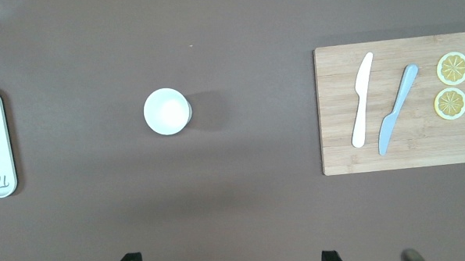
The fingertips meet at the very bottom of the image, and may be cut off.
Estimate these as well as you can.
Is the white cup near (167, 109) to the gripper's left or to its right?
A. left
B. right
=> A
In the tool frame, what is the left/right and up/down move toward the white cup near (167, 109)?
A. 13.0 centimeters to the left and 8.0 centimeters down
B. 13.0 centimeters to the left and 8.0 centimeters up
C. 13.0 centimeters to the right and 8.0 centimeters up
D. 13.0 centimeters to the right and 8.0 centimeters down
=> B
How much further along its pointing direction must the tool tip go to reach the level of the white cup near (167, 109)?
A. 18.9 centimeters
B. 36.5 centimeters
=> B
